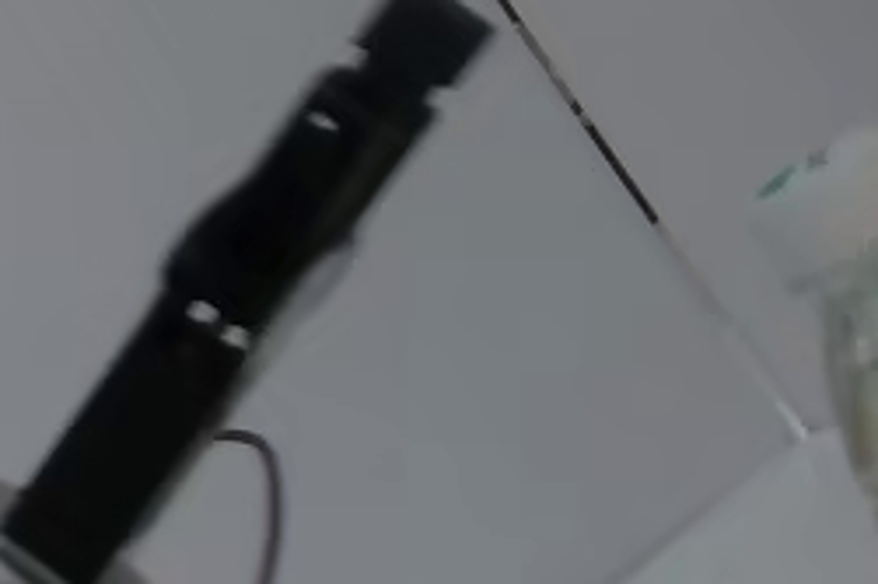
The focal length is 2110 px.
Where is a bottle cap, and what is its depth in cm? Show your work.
Location: (851, 194)
Edge pixels: (809, 163), (865, 247)
Size in pixels = √((865 - 809)² + (247 - 163)²) = 101 px
Real size ≈ 2.0 cm
Distance from the camera = focal length · real size / size in pixels = 2110 · 2.0 / 101 = 41.8 cm
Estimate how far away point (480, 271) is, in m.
0.944
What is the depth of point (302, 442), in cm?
92.1
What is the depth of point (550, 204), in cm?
95.1
